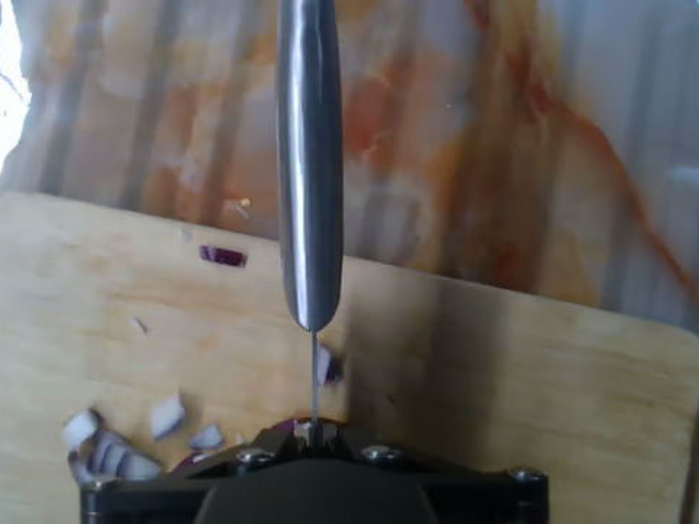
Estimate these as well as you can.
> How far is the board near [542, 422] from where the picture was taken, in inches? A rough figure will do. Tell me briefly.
Along the camera's viewing axis, the board near [542, 422] is 12 in out.
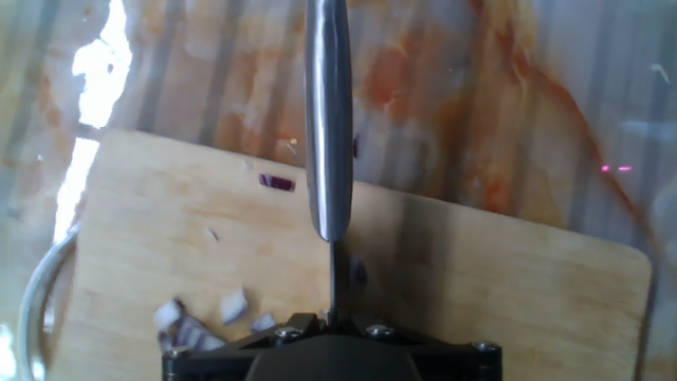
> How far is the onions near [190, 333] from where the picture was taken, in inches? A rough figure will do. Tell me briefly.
Along the camera's viewing axis, the onions near [190, 333] is 11 in out.
